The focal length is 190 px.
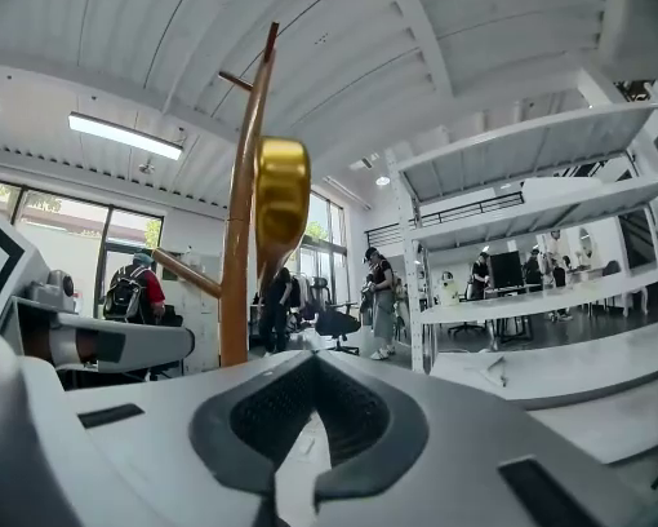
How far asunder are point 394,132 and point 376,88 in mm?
461

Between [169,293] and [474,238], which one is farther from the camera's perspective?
[169,293]

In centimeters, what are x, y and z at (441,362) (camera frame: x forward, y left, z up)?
(110.9, -73.4, -64.5)

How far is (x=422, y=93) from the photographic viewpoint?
1.384 metres

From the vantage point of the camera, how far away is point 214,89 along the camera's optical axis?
1176mm

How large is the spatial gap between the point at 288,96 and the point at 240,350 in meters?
2.044

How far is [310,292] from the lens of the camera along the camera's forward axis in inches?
191.30

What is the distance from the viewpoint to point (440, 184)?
47.94 inches

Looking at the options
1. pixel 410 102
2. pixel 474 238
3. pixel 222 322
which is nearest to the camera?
pixel 222 322

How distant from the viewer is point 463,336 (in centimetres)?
291.6

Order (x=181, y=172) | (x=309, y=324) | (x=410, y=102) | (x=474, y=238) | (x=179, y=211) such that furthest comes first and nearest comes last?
(x=309, y=324)
(x=179, y=211)
(x=181, y=172)
(x=410, y=102)
(x=474, y=238)

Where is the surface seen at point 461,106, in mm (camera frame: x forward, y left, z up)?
(1281, -1226, 1406)

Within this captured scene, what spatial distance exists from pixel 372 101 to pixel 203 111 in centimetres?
165.0

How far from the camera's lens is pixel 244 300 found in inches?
8.53

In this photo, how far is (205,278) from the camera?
0.680 feet

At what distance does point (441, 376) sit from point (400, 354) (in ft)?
5.416

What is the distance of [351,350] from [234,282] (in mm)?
2642

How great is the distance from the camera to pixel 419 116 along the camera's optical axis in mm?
1489

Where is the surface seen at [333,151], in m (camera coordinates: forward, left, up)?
(2.070, -0.061, 1.297)

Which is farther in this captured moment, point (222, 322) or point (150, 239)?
point (150, 239)

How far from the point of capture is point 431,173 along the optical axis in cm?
108.5

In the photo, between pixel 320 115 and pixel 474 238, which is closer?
pixel 474 238

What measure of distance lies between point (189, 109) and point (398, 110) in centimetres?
203.3
